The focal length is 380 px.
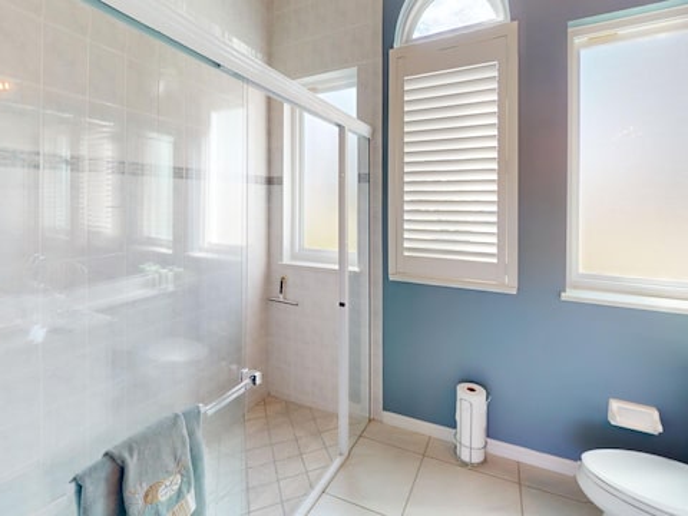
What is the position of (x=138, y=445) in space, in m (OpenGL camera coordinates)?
(-0.57, -0.52, -1.05)

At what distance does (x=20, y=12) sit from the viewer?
1251 millimetres

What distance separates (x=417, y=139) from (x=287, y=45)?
3.94 feet

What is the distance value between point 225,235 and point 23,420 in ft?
3.33

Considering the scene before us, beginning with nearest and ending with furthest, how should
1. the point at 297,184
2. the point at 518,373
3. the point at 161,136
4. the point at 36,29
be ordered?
the point at 36,29 < the point at 161,136 < the point at 518,373 < the point at 297,184

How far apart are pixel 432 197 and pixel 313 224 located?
0.73 meters

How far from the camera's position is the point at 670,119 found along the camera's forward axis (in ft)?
5.74

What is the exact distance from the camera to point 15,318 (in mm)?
1250

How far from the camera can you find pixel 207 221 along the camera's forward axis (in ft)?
5.88

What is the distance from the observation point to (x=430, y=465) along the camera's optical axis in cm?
198

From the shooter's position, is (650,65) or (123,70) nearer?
(123,70)

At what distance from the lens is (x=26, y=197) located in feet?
4.16

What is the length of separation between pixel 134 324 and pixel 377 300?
4.38 ft

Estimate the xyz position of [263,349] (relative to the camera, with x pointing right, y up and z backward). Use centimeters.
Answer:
(-46, -52, -215)

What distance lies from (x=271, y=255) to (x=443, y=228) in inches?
40.9

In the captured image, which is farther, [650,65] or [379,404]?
[379,404]

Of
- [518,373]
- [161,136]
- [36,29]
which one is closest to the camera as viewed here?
[36,29]

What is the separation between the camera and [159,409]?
141 centimetres

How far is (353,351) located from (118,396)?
1.25 metres

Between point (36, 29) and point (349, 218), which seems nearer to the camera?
point (36, 29)

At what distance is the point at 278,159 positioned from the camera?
7.75 ft

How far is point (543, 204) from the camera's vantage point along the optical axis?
1.89 metres

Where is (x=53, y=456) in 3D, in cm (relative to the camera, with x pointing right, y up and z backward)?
(-100, -68, -131)
